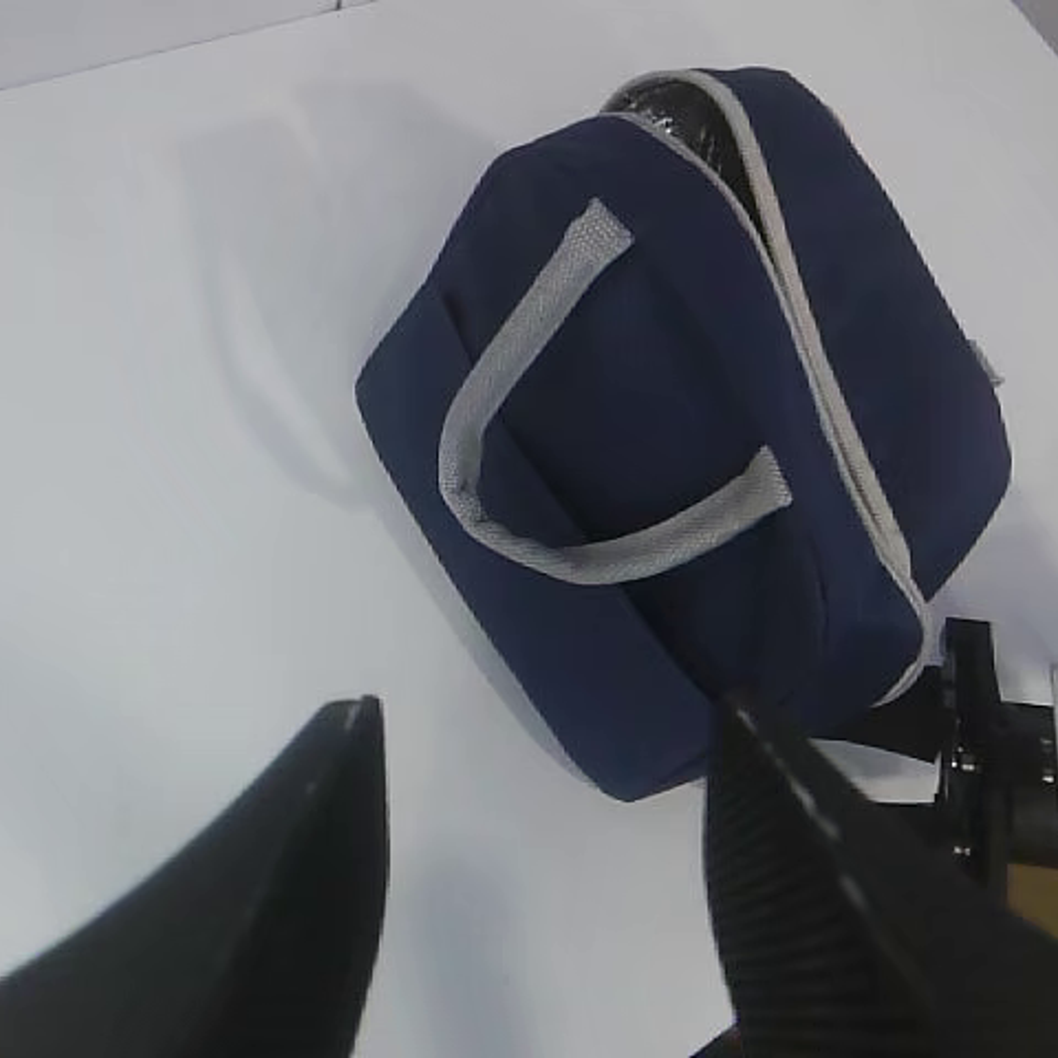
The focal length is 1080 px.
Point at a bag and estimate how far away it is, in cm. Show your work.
Location: (677, 402)
Endpoints: (529, 145), (855, 713)
Size in pixels = sqrt((855 - 529)**2 + (713 - 145)**2) = 655 px
True size ~ 22.8 cm
Depth = focal length * true size / size in pixels = 1080 * 22.8 / 655 = 37.6 cm
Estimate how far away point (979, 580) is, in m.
0.597
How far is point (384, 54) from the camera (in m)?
0.635
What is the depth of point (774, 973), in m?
0.095
